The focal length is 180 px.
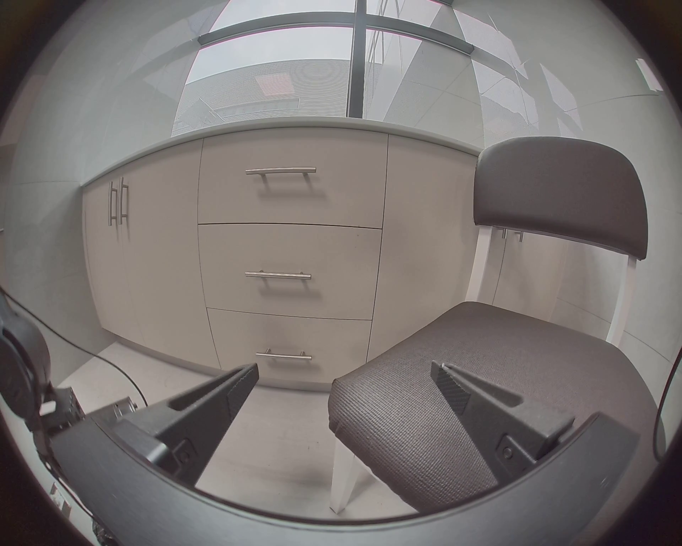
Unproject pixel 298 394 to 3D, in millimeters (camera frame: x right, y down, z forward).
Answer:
(-151, 424, 561)

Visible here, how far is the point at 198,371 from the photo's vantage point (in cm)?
56.0

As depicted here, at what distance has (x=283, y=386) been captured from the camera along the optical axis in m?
0.58

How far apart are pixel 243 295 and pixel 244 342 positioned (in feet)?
0.47

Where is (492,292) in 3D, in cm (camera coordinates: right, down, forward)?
(44.6, 5.6, 44.9)

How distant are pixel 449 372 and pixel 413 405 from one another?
47 mm

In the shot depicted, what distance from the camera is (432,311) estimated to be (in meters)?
0.46

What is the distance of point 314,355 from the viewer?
477 mm

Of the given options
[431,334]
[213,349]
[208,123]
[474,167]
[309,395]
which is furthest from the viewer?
[208,123]

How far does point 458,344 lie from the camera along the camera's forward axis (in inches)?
6.58

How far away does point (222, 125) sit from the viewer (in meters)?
0.31

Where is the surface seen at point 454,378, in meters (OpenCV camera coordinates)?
(0.050, 0.046, 0.066)

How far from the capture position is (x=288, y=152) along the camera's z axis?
0.35 metres

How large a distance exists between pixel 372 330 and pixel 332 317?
0.11m

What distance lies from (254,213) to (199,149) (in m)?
0.24

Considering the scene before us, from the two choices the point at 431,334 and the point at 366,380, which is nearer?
the point at 366,380

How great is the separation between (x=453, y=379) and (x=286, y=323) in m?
0.43

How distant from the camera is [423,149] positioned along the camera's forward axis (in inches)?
13.87

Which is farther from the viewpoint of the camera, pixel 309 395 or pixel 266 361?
pixel 309 395

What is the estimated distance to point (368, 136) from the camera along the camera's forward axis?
1.127 feet

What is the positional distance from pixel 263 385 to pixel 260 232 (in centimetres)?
54.6

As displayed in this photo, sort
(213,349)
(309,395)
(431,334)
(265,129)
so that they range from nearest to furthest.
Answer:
(431,334) < (265,129) < (213,349) < (309,395)

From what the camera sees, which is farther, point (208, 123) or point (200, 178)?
point (208, 123)
